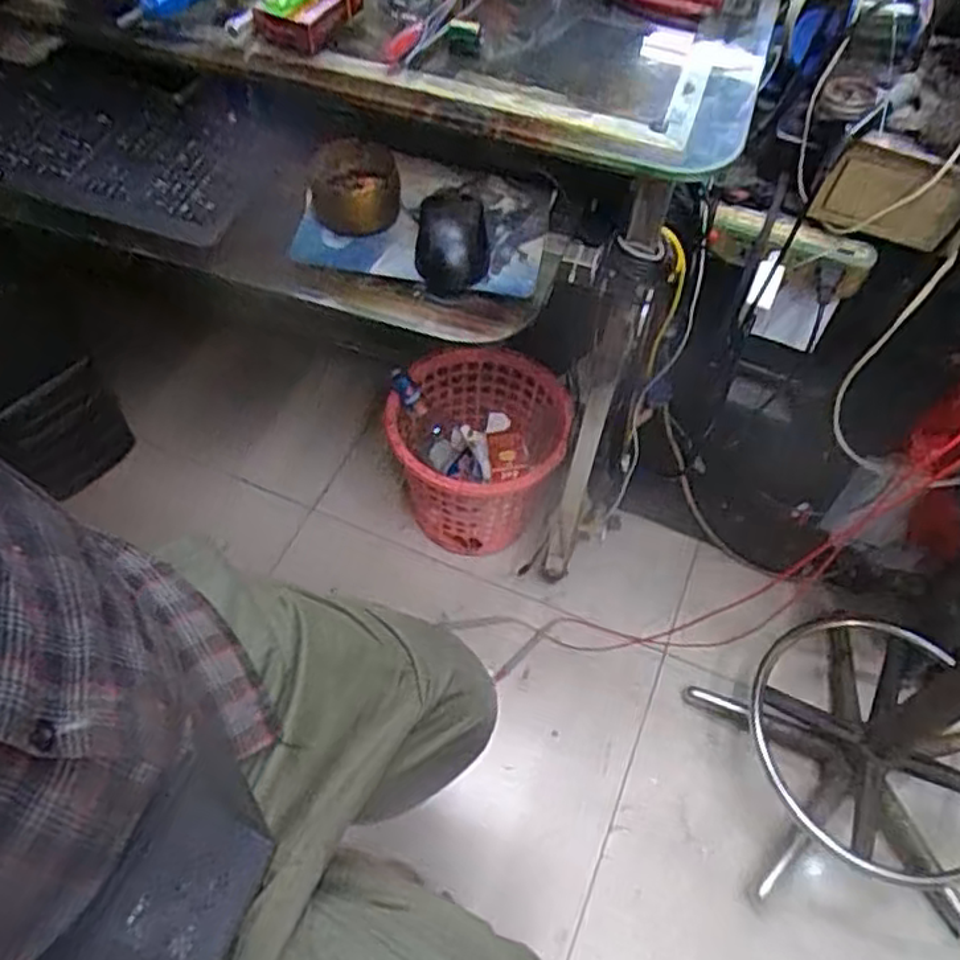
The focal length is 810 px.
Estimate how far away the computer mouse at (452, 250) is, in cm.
71.7
